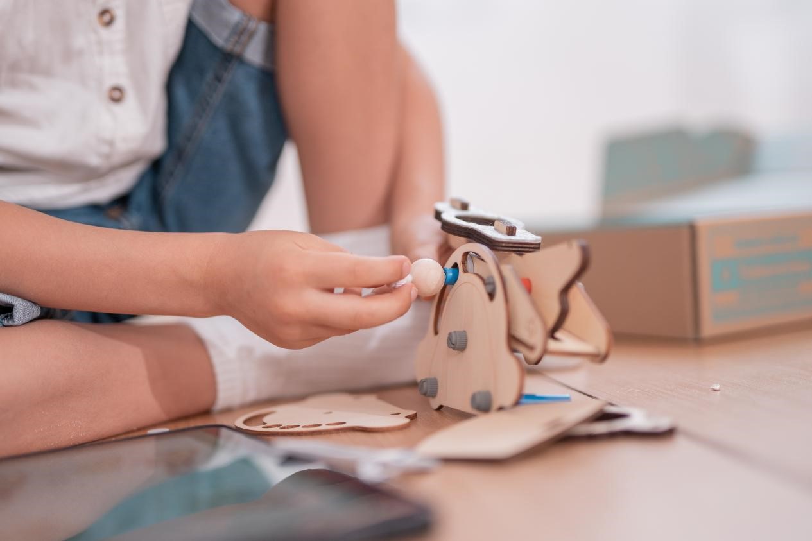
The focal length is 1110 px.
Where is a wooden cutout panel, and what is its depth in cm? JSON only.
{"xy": [511, 427], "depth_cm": 57.2}
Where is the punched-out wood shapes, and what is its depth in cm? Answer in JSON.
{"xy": [327, 415], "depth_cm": 67.4}
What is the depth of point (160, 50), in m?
0.82
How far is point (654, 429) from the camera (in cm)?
58.6
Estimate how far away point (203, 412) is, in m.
0.75
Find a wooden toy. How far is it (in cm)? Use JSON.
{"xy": [503, 311], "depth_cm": 60.0}
